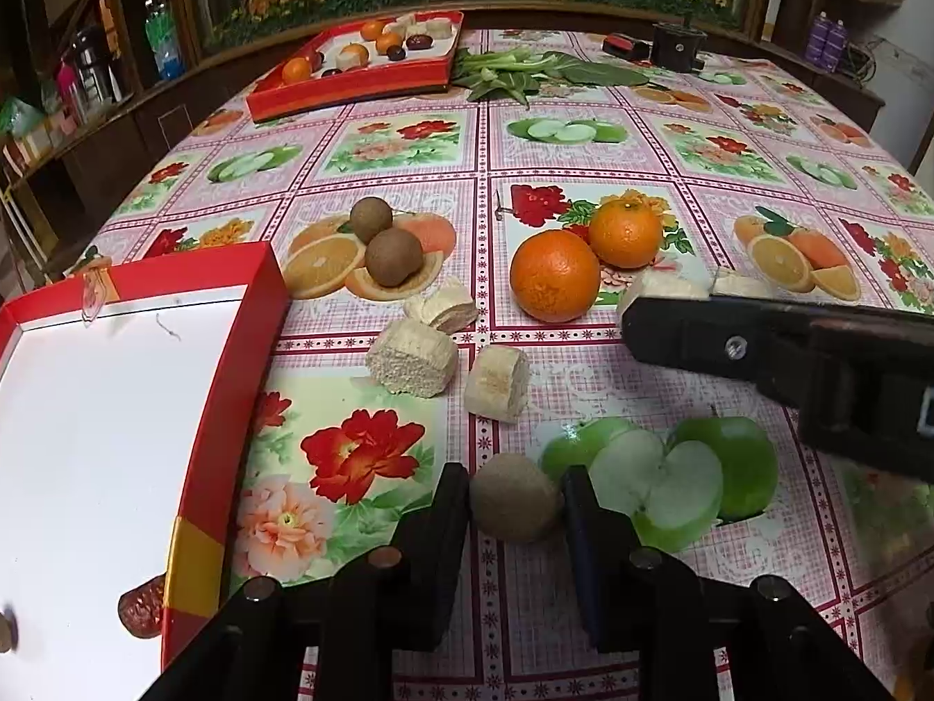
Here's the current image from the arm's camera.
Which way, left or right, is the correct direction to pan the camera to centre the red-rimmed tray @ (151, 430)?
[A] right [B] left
[B] left
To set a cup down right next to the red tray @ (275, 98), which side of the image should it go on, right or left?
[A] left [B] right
[A] left
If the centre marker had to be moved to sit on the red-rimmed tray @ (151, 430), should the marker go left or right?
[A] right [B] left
[B] left
